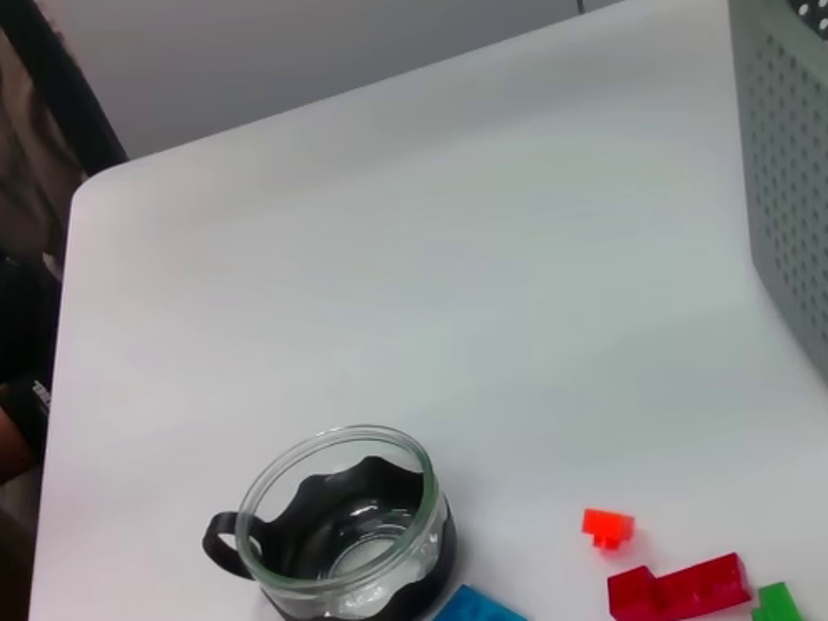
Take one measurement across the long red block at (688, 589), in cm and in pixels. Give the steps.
Physical size: about 4.7 cm
Opposite edges: (610, 601), (744, 581)
Apparent size = sqrt((744 - 610)^2 + (601 - 581)^2) = 135 px
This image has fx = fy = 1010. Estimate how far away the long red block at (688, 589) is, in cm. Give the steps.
Distance = focal length * physical size / apparent size = 1010 * 4.7 / 135 = 35.2 cm
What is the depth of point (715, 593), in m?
0.356
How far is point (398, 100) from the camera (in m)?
0.682
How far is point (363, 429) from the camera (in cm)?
39.7
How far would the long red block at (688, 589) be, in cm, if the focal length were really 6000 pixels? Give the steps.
Distance = focal length * physical size / apparent size = 6000 * 4.7 / 135 = 208.9 cm
